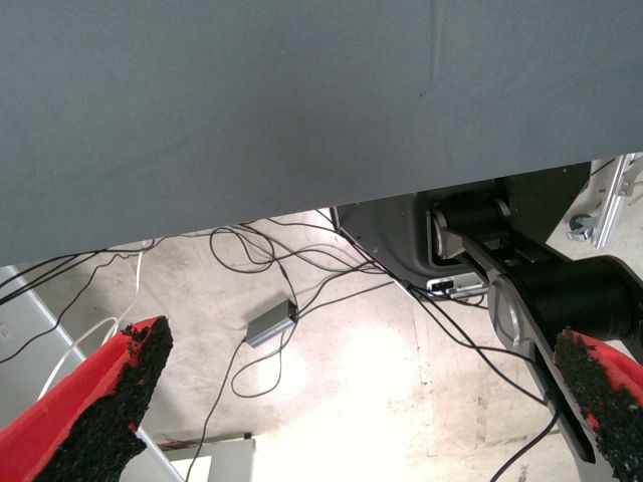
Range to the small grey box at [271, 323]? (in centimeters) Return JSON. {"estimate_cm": 156.5}
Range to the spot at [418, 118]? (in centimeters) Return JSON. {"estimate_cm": 25.5}
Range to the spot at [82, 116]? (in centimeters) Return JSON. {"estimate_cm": 24.0}
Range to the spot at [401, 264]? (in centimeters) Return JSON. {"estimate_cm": 112.4}
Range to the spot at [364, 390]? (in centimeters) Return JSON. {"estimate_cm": 192.8}
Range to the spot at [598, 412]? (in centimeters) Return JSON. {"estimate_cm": 8.1}
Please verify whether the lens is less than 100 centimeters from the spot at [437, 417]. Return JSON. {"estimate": false}
